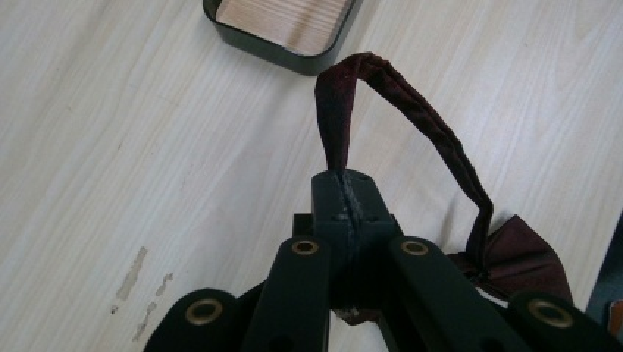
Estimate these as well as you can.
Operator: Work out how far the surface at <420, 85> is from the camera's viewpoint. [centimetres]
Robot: 23.5
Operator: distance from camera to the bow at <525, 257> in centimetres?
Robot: 20.7
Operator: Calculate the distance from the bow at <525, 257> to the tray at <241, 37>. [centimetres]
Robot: 24.1
